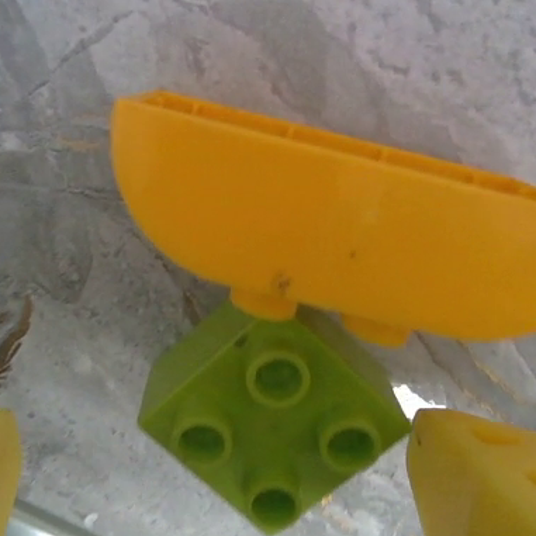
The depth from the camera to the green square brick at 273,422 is 3.4 in.
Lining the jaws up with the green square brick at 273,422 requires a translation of 0.4 in to the right and 0.3 in up.
